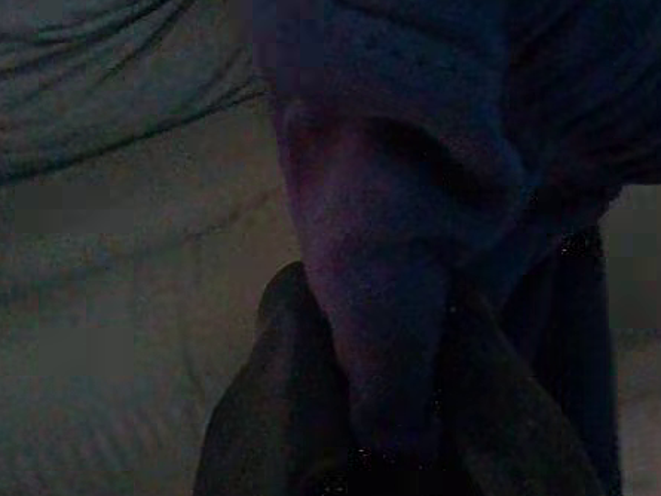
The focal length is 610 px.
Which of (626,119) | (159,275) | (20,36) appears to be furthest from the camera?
(20,36)

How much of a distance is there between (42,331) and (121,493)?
15.8 cm

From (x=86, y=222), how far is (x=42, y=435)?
0.267 m

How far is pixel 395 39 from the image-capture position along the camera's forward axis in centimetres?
6.1

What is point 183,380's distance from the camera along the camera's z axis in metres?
0.486

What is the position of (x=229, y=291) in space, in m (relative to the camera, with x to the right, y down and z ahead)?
(-0.088, 0.040, 0.524)

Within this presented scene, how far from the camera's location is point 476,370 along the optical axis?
64 mm

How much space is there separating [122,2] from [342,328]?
0.863 metres

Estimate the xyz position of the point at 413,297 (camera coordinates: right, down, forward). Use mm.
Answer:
(8, 5, 60)

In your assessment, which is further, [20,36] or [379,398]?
[20,36]

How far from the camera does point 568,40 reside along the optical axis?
71mm

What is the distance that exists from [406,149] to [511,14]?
0.063ft

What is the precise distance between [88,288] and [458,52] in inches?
22.24

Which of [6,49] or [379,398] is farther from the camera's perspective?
[6,49]

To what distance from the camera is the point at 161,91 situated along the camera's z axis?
0.830m

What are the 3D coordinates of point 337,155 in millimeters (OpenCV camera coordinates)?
(1, -10, 66)

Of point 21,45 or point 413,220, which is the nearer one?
point 413,220

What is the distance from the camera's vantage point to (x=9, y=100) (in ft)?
2.621

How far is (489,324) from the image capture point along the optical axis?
0.070m

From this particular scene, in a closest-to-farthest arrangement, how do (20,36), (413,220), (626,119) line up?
(413,220)
(626,119)
(20,36)

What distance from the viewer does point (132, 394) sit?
1.592 ft

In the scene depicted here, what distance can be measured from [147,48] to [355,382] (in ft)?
2.800

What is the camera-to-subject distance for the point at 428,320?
0.200 ft
